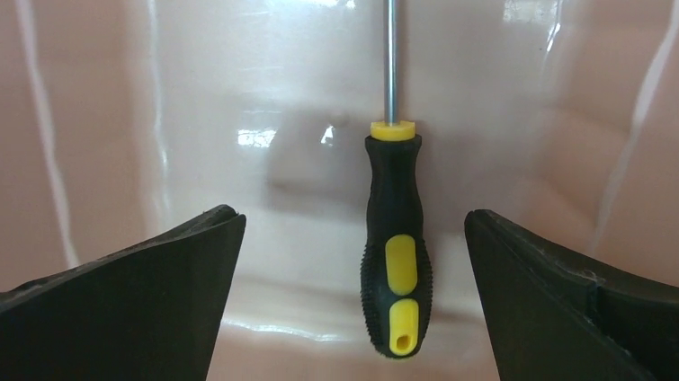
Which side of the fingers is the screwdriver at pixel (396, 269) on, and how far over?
0.017 m to the right
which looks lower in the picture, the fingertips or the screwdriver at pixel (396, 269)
the screwdriver at pixel (396, 269)
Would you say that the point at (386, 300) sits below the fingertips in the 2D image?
yes
